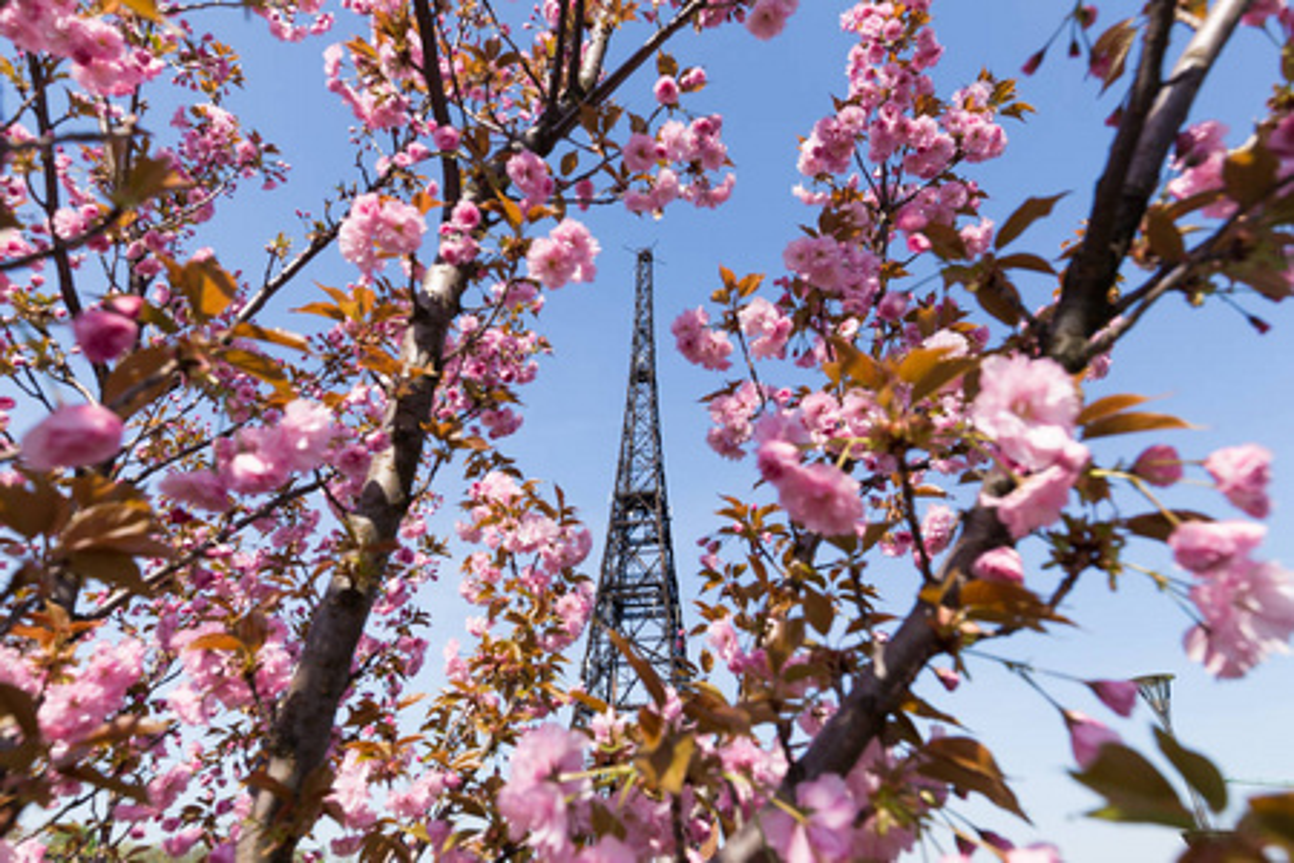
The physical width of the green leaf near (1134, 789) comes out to 2.9cm.
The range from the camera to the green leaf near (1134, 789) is 35.3cm.
